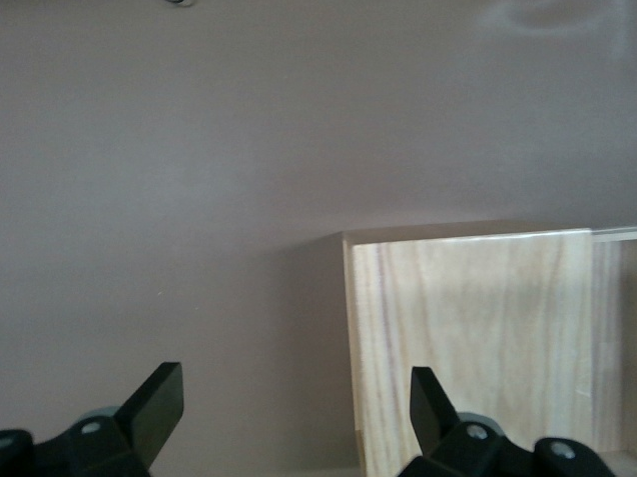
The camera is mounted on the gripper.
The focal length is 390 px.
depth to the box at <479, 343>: 425 millimeters
